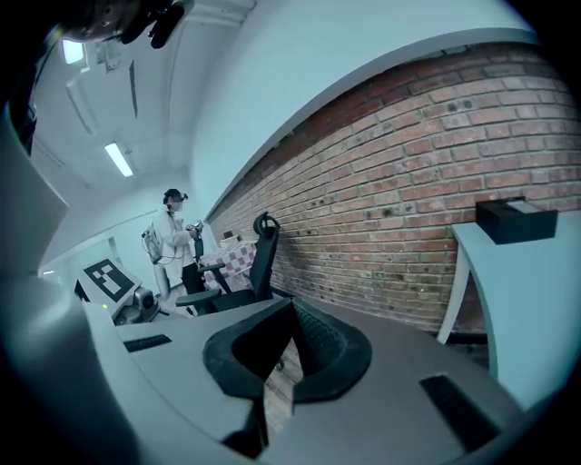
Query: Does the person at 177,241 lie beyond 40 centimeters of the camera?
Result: yes
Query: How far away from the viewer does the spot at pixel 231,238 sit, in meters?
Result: Roughly 1.791 meters from the viewpoint.
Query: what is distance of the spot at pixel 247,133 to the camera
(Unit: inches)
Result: It's about 33.0 inches away.
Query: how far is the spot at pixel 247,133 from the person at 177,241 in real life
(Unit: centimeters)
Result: Close to 107.0 centimeters.
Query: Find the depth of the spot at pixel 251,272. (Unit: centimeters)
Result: I'd estimate 110.6 centimeters.
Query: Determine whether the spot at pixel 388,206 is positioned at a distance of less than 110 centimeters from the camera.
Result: yes
